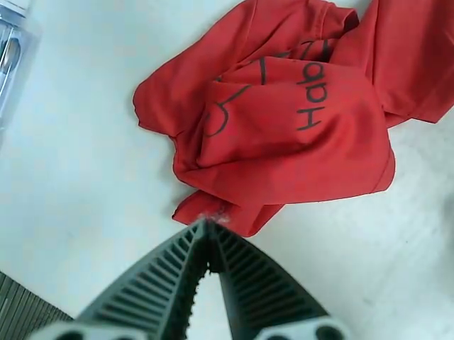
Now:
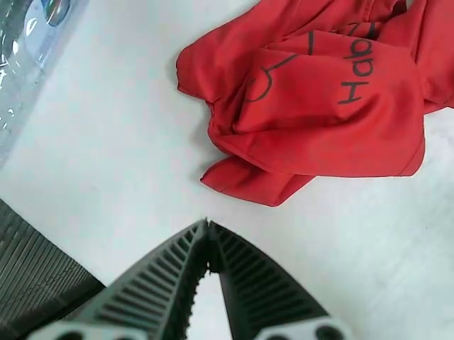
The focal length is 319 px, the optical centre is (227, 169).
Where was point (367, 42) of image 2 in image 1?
[318, 65]
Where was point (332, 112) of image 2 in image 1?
[293, 139]
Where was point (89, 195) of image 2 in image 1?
[62, 242]
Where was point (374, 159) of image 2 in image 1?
[342, 180]
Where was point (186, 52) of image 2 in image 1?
[142, 88]
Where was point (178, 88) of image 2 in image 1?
[139, 125]
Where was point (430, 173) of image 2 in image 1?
[404, 186]
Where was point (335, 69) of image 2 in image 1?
[289, 96]
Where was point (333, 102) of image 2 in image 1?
[293, 129]
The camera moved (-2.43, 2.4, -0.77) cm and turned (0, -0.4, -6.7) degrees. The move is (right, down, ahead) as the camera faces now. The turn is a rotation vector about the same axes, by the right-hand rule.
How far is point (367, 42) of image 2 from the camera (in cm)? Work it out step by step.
In image 1: (318, 65)
Lens distortion: small
Corrected for the turn = (318, 65) rotated by (0, 0.4, 6.7) degrees = (332, 76)
Shift in x = 332 − 367 = -35 px
Pixels from centre = 332 − 227 = 105 px
Depth = (focal length × move right − pixels from centre × move ahead) ÷ shift = (319 × (-2.43) − 105 × (-0.77)) ÷ (-35) = (-775.17 − (-80.85)) ÷ (-35) = -694.32 ÷ (-35) = 19.8 cm
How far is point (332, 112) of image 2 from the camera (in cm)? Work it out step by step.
In image 1: (293, 139)
Lens distortion: small
Corrected for the turn = (293, 139) rotated by (0, 0.4, 6.7) degrees = (298, 147)
Shift in y = 147 − 112 = 35 px
Pixels from centre = 147 − 169 = -22 px
Depth = (focal length × move down − pixels from centre × move ahead) ÷ shift = (319 × 2.4 − (-22) × (-0.77)) ÷ 35 = (765.6 − 16.94) ÷ 35 = 748.66 ÷ 35 = 21.4 cm
